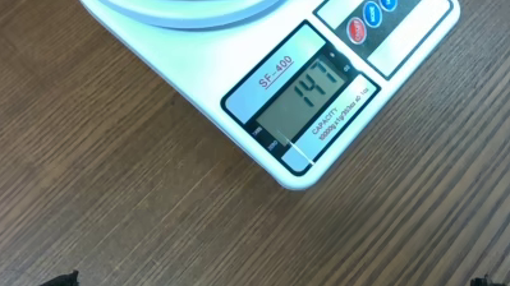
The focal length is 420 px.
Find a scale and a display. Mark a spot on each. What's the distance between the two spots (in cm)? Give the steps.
Scale: pixel (289, 46), depth: about 21.8 cm
Display: pixel (317, 83), depth: about 21.6 cm
Offset in the image plane: about 2.5 cm
Depth offset = 21.8 - 21.6 = 0.2 cm
Total distance = sqrt(offset in the image plane^2 + depth offset^2) = sqrt(2.5^2 + 0.2^2) = 2.5 cm
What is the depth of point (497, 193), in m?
0.226
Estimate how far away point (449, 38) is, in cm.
25.1
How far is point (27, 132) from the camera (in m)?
0.218
